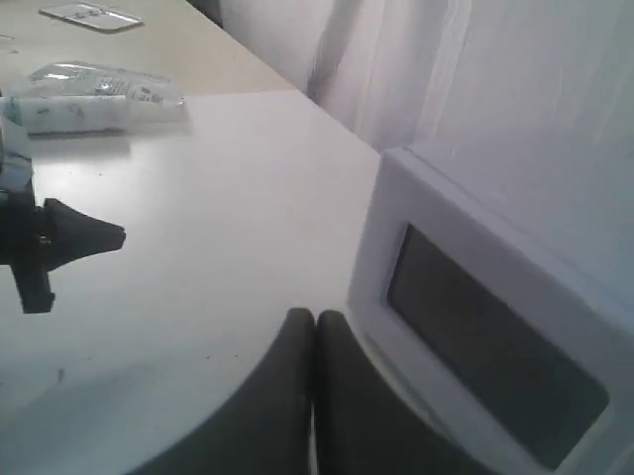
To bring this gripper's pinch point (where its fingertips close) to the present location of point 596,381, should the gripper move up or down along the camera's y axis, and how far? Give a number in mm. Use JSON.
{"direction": "down", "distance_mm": 82}

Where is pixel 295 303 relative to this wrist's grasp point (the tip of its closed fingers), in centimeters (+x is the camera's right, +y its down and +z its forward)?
(-2.7, 8.7, 54.3)

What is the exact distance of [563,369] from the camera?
0.365 meters

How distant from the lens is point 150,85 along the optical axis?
3.475 feet

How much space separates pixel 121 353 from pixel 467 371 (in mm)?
384

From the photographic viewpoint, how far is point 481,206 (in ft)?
1.375

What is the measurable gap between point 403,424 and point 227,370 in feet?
1.717

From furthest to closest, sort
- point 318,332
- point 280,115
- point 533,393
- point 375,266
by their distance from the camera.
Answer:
point 280,115, point 375,266, point 533,393, point 318,332

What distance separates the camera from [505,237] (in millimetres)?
377

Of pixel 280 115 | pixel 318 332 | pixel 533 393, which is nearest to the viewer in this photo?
pixel 318 332

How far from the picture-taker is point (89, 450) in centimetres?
47.4

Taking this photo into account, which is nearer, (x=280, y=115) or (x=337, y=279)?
(x=337, y=279)

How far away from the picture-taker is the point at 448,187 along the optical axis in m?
0.442

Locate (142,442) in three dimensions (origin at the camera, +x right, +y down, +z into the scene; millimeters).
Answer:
(-170, 223, 484)

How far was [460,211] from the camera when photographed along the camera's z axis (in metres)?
0.415

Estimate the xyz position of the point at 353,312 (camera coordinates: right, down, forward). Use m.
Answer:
(0.049, 0.127, 0.645)

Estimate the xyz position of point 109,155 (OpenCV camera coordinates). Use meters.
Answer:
(-0.397, -0.116, 0.947)

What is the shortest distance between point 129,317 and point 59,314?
83mm

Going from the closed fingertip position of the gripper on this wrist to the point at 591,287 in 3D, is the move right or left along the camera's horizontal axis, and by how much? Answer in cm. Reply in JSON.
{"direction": "right", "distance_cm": 18.8}

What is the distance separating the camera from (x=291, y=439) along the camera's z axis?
0.216 feet

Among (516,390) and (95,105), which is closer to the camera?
(516,390)

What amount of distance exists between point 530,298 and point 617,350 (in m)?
0.065

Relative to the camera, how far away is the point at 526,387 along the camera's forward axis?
0.412 meters

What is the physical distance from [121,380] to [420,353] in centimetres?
32.9

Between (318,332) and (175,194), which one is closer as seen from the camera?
(318,332)

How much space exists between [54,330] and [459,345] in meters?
0.465

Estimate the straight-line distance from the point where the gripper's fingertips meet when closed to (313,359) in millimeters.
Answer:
26
